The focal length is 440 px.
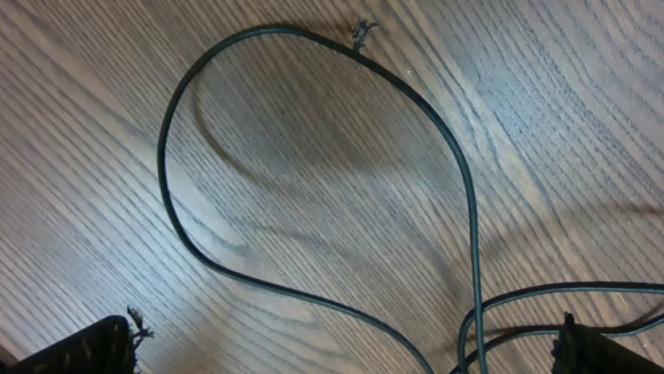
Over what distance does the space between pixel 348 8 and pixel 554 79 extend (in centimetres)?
11.5

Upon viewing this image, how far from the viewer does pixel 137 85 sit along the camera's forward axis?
0.247 metres

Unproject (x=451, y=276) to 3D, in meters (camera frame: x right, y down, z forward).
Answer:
(0.074, 0.055, 0.266)

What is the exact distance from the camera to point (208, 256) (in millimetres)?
276

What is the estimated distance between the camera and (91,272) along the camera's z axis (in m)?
0.287

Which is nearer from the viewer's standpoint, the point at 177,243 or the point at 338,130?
the point at 338,130

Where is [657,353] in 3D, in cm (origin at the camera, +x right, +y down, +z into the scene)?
(21.1, 10.7, 27.0)

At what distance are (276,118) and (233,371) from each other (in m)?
0.180

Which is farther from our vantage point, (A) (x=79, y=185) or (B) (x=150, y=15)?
(A) (x=79, y=185)

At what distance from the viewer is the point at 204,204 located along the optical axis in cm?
26.5

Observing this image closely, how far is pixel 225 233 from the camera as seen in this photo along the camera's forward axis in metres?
0.270

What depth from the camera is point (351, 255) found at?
0.876 feet

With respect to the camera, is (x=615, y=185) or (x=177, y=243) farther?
(x=177, y=243)

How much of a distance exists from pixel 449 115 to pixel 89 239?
23.3 cm

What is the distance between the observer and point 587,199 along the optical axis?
243 millimetres

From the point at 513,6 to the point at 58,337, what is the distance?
0.354 metres

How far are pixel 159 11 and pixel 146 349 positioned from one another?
0.719 ft

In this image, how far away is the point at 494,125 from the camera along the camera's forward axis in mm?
235

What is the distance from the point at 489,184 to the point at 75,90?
0.791 feet

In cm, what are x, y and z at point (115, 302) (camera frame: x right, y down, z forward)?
(-14.3, 7.6, 29.3)

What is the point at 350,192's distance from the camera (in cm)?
25.5
